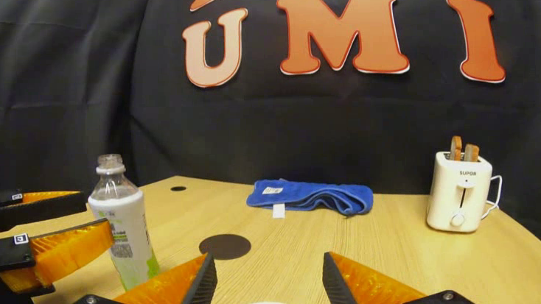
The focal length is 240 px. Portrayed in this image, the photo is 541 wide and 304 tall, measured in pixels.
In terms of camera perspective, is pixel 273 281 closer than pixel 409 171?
Yes

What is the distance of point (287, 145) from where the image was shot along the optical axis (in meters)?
0.679

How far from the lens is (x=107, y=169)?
19.8 cm

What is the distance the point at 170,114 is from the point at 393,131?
771 millimetres

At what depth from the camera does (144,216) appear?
0.220m

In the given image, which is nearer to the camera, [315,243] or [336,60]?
[315,243]

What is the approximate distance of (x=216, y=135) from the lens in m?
0.770

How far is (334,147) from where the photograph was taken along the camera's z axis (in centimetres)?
62.3

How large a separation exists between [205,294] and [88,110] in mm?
981

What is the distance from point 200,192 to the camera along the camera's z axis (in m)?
0.747

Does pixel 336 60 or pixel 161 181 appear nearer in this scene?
pixel 336 60

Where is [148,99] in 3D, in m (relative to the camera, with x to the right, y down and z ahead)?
(-0.525, -0.258, 0.891)

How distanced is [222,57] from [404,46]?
0.550m

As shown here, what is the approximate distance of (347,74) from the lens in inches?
21.84

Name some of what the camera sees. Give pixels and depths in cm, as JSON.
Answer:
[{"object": "bottle", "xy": [124, 228], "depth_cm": 19.4}, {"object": "folded blue cloth", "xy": [309, 196], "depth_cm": 57.2}, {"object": "dark round coaster", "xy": [225, 246], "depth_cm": 40.1}, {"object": "white toaster", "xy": [458, 192], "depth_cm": 32.3}, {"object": "table", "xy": [418, 259], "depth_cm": 29.0}]

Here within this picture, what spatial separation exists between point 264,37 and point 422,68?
0.454 m

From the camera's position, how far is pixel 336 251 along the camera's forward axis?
0.367 metres

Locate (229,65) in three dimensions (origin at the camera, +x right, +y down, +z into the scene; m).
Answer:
(-0.129, -0.314, 0.692)
